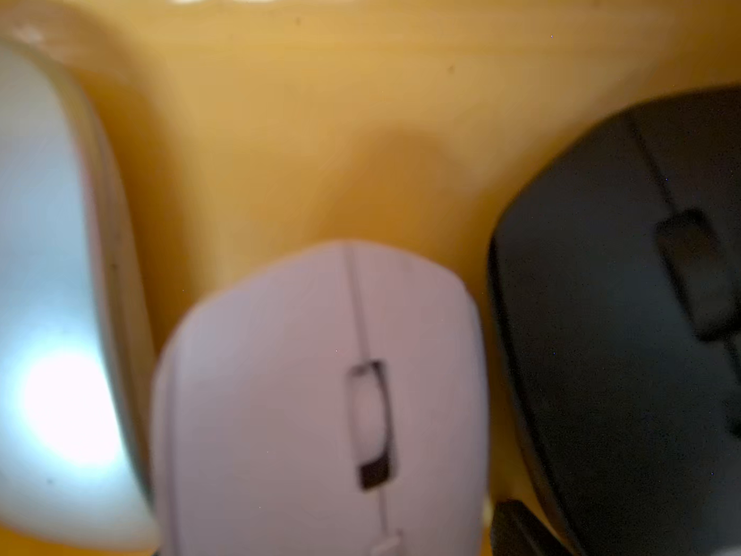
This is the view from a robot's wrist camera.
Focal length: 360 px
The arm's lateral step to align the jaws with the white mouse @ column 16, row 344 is 3 in to the left.
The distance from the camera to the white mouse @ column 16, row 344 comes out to 3 in.
